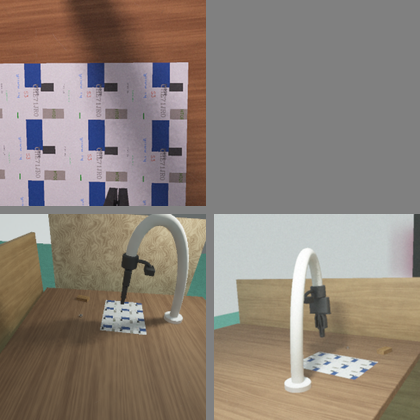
How far off is point (152, 59) from whoever took this picture? [centimetres] 24.7 cm
How far is point (130, 12) from me, looking through this camera? [centimetres] 24.8 cm
Need depth of point (96, 85) from the camera. [centimetres] 26.1 cm
Compute the norm of the vector from point (39, 125) to point (152, 59). [centimetres] 17.4 cm
Find out if point (62, 170) is farther than 40 cm from the camera No
Checking: how far is point (39, 125) from my camera right now? [centimetres] 27.8 cm
Depth reading at point (204, 140)? [centimetres] 24.2 cm
Tell me the distance between the camera and point (166, 101). [centimetres] 24.7 cm
